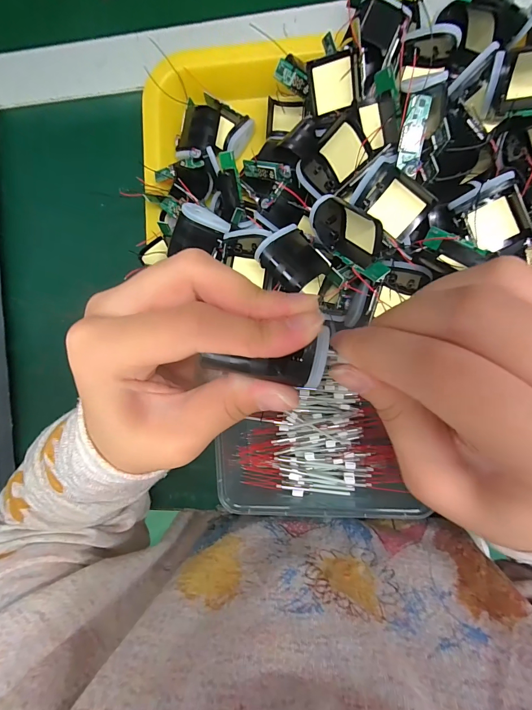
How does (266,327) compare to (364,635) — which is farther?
(364,635)

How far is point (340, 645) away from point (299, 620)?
28 millimetres

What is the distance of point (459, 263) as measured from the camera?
206 millimetres

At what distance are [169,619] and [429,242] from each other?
0.957ft

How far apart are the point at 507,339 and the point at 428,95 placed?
18.9 cm

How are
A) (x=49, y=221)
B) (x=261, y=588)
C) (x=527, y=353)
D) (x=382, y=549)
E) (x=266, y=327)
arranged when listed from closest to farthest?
(x=527, y=353) → (x=266, y=327) → (x=261, y=588) → (x=382, y=549) → (x=49, y=221)

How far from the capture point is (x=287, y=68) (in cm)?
24.2

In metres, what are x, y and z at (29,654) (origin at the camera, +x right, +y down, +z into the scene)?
(-0.123, 0.156, 0.173)

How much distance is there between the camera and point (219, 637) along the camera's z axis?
192mm

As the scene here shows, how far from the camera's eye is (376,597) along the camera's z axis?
209mm

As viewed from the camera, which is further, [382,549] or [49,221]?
[49,221]

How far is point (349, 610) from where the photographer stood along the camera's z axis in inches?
7.52

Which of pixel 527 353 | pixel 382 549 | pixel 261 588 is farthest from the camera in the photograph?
pixel 382 549

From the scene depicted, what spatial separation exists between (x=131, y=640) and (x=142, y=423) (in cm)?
15.8

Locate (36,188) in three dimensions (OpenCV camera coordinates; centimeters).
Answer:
(-23.1, -16.8, 33.5)

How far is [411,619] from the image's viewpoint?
0.20 m

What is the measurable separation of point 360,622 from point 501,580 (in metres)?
0.10

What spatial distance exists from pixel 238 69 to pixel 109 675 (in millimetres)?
419

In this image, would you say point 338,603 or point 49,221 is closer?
point 338,603

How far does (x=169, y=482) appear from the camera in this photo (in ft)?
1.08

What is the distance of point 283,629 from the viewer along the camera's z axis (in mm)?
193

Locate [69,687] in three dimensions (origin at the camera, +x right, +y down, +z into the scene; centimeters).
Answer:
(-10.8, 18.2, 18.2)

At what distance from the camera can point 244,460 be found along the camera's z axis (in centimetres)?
29.0
